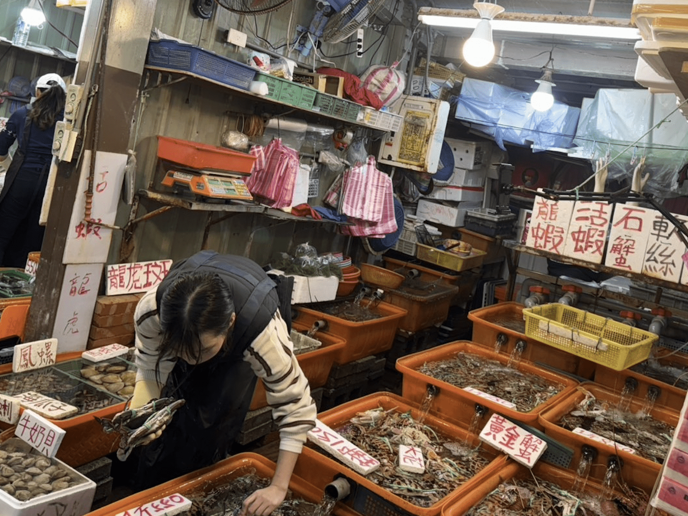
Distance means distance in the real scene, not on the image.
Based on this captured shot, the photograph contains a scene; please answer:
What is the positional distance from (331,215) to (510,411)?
292cm

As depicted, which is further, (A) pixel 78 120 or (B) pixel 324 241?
(B) pixel 324 241

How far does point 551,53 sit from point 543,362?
15.1 feet

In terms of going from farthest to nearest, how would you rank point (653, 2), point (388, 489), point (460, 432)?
point (460, 432), point (388, 489), point (653, 2)

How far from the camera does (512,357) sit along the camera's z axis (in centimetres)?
470

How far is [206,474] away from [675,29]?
238 centimetres

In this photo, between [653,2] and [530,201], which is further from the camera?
[530,201]

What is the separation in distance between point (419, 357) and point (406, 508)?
1818 mm

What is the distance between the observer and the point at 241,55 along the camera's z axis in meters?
4.92

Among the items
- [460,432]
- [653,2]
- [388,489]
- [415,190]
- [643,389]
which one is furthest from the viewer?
[415,190]

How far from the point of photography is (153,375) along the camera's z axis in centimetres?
255

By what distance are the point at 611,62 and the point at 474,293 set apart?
3259 mm

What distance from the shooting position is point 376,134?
6.81 m

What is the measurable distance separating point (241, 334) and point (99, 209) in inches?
82.3

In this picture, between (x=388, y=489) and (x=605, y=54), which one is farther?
(x=605, y=54)

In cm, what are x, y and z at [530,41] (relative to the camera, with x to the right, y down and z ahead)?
(235, -273, 786)

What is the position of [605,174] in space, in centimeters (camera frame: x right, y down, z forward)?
(193, -62, 461)

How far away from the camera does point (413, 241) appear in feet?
24.4

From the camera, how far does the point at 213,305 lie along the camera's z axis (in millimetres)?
2007

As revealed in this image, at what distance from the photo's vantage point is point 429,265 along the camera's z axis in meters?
7.55

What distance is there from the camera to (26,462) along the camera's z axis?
259 cm

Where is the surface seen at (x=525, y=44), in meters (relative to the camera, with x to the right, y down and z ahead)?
(2.31, -2.71, 7.94)

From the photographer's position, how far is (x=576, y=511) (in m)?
3.08
